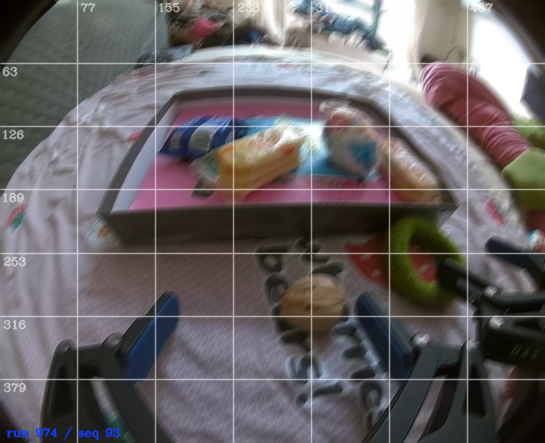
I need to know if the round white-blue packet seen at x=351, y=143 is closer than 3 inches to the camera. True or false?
false

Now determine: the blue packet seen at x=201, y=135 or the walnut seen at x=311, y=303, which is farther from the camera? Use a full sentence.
As for the blue packet seen at x=201, y=135 and the walnut seen at x=311, y=303, the farther away is the blue packet.

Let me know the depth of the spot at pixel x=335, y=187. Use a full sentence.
The distance between the camera and the spot at pixel x=335, y=187 comes out to 6.9 inches.

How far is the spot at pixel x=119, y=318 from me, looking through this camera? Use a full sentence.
From the lens, the spot at pixel x=119, y=318 is about 3.9 inches away.

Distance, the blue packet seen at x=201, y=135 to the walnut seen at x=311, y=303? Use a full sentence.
The 3D distance between the blue packet seen at x=201, y=135 and the walnut seen at x=311, y=303 comes to 6.4 inches.

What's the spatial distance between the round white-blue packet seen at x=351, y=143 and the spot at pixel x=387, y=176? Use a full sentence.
Measured in 3D, the distance from the round white-blue packet seen at x=351, y=143 to the spot at pixel x=387, y=176 is 2.5 inches.

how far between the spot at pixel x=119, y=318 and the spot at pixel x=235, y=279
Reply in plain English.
Straight-line distance, the spot at pixel x=119, y=318 to the spot at pixel x=235, y=279: 3.2 inches.

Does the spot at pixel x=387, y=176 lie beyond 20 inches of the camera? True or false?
false

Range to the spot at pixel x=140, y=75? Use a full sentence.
From the lens, the spot at pixel x=140, y=75 is about 17.0 inches away.

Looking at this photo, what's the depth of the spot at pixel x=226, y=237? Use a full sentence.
The spot at pixel x=226, y=237 sits 5.5 inches from the camera.

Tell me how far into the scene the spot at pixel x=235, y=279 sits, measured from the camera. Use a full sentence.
The distance between the lens and the spot at pixel x=235, y=279 is 5.0 inches.

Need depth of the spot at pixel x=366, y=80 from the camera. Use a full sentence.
The distance from the camera to the spot at pixel x=366, y=80 is 18.5 inches.

